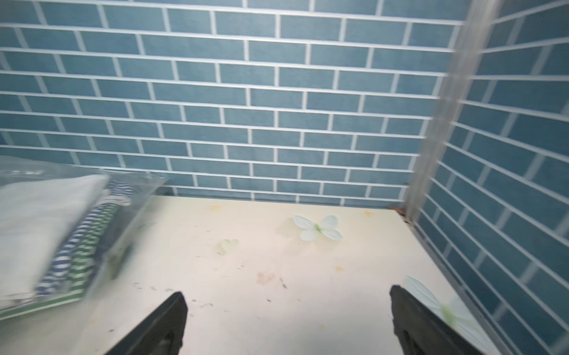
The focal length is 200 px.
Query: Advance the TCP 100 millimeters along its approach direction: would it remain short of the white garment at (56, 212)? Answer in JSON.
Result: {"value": true}
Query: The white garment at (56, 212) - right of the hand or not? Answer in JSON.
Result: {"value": false}
